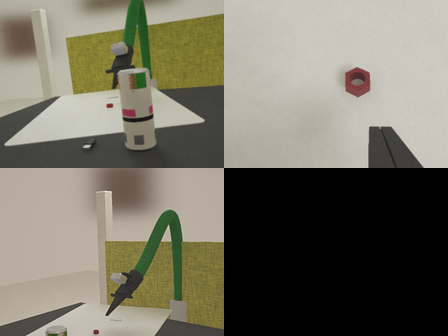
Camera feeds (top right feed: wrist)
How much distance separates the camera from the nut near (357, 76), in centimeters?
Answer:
~19.8 cm
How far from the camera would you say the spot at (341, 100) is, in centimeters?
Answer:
~19.3 cm
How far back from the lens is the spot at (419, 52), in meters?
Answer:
~0.211 m
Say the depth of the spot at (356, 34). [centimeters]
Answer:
~22.7 cm
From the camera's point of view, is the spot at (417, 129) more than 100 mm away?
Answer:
yes
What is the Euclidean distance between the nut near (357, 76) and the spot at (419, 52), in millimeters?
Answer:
~61 mm
